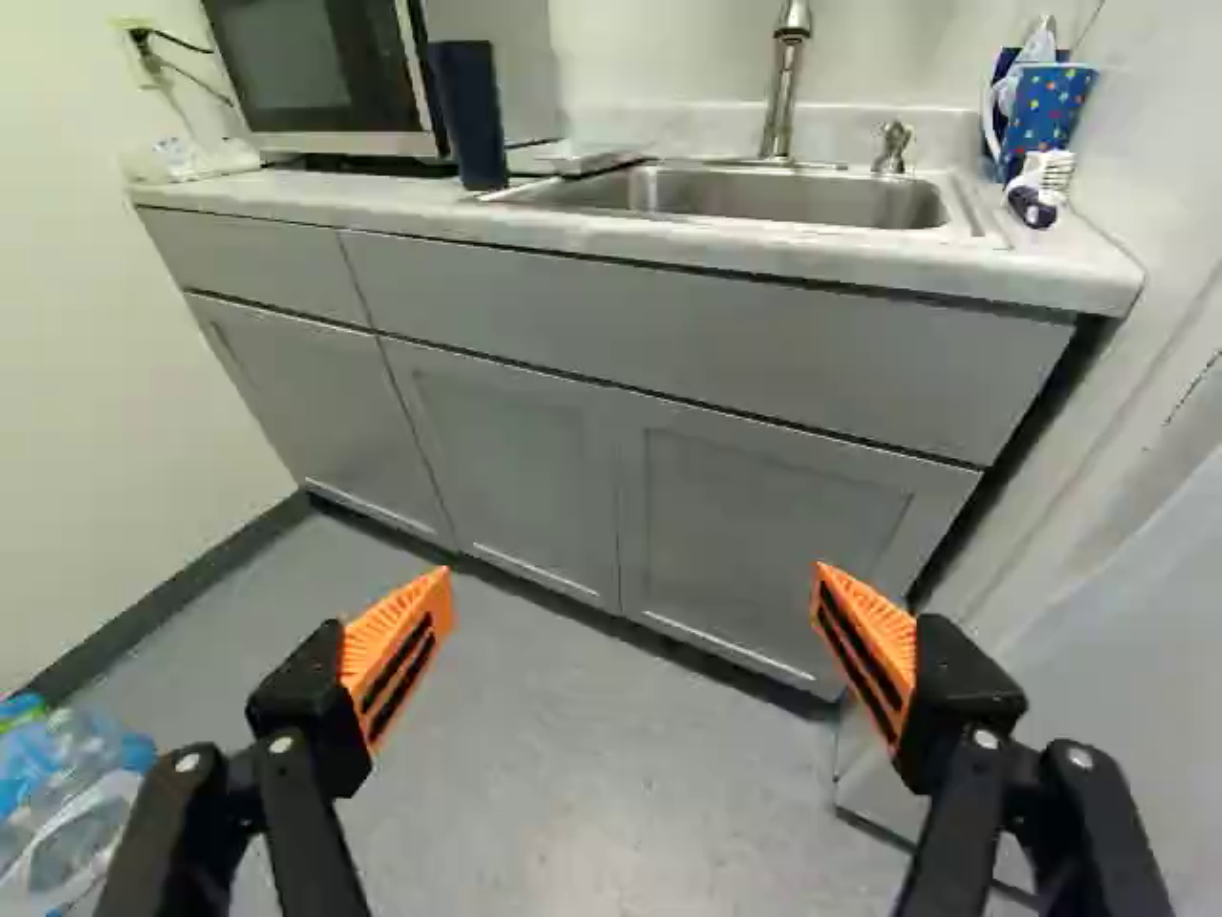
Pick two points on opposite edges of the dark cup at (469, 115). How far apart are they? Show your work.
Real size: about 7.3 cm
Endpoints: (444, 120), (498, 111)
Size in the image = sqrt((498 - 444)^2 + (120 - 111)^2) = 55 px
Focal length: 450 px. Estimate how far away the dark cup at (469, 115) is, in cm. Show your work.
Depth = focal length * real size / size in the image = 450 * 7.3 / 55 = 59.7 cm
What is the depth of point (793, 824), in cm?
68.2
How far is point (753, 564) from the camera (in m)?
0.631
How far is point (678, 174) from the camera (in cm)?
79.8
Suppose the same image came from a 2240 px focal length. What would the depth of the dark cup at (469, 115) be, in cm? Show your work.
Depth = focal length * real size / size in the image = 2240 * 7.3 / 55 = 297.3 cm
